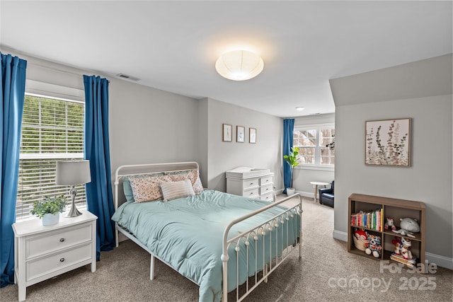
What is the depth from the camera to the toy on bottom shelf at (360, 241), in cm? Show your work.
Opposite edges: (358, 228), (362, 251)
Actual span parallel to the image plane ≈ 31.6 cm
Apparent span = √((362 - 358)² + (251 - 228)²) = 23 px
Focal length ≈ 210 px
Depth = focal length × actual span / apparent span = 210 × 31.6 / 23 = 288.5 cm
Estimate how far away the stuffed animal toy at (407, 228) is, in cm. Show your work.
Opposite edges: (392, 230), (420, 230)
Actual span parallel to the image plane ≈ 33.9 cm
Apparent span = 420 - 392 = 28 px
Depth = focal length × actual span / apparent span = 210 × 33.9 / 28 = 254.2 cm
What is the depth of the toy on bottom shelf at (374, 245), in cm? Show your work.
Opposite edges: (375, 235), (375, 257)
Actual span parallel to the image plane ≈ 29.8 cm
Apparent span = 257 - 235 = 22 px
Depth = focal length × actual span / apparent span = 210 × 29.8 / 22 = 284.5 cm
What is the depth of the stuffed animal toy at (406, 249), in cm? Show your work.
Opposite edges: (405, 237), (407, 259)
Actual span parallel to the image plane ≈ 26.5 cm
Apparent span = √((407 - 405)² + (259 - 237)²) = 22 px
Depth = focal length × actual span / apparent span = 210 × 26.5 / 22 = 253.0 cm
